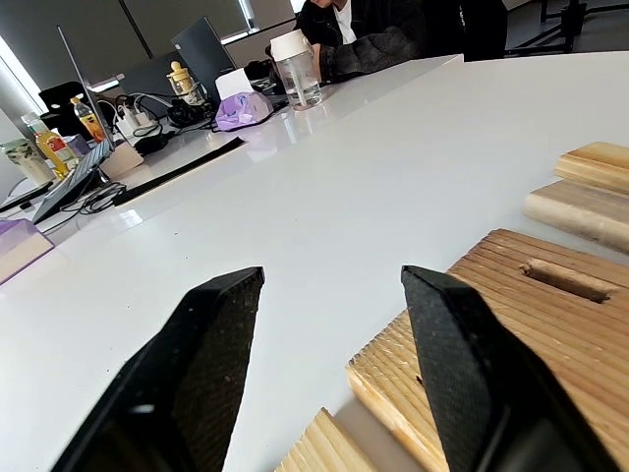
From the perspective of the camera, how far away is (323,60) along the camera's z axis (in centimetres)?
83.2

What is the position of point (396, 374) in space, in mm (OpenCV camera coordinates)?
(35, 56, 140)

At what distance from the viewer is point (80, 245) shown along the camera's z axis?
1.488 feet

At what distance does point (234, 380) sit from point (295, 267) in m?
0.191

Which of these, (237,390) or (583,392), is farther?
(583,392)

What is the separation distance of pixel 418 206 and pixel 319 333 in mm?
159

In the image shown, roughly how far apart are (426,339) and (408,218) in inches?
8.11

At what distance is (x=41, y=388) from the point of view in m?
0.234

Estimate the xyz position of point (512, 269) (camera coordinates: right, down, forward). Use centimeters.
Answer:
(10.6, 0.9, 16.6)

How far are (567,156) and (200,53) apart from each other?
92.2 cm

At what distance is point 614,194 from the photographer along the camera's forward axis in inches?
7.90

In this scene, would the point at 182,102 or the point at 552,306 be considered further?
the point at 182,102

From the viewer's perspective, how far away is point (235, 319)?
0.250 feet

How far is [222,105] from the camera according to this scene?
756 millimetres

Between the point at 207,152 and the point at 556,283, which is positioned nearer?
the point at 556,283

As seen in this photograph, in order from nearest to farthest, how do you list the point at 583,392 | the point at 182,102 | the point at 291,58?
the point at 583,392 < the point at 291,58 < the point at 182,102

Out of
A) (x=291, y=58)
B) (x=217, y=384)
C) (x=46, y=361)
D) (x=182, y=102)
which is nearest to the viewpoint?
(x=217, y=384)

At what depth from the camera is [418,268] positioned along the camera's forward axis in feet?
0.314

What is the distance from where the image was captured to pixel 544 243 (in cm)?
17.4

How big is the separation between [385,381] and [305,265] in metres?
0.141

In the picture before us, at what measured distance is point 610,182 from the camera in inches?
8.17

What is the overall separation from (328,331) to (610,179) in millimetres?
225

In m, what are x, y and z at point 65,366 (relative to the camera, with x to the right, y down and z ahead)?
(-0.214, 0.093, 0.247)
